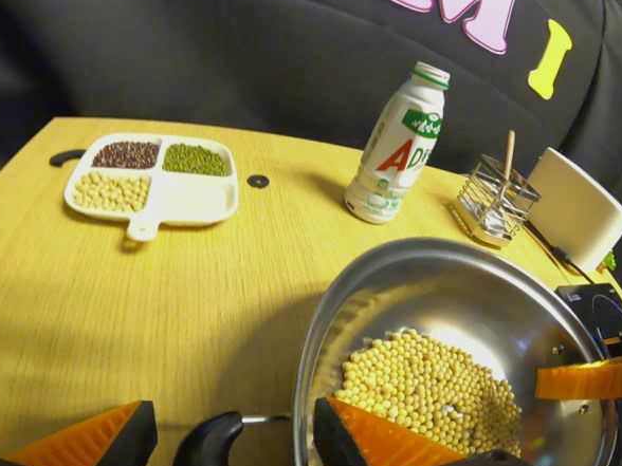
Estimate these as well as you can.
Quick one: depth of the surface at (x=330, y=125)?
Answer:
57.6 centimetres
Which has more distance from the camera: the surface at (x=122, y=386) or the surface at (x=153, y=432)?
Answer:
the surface at (x=122, y=386)
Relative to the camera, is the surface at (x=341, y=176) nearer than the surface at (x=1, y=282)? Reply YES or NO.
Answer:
NO
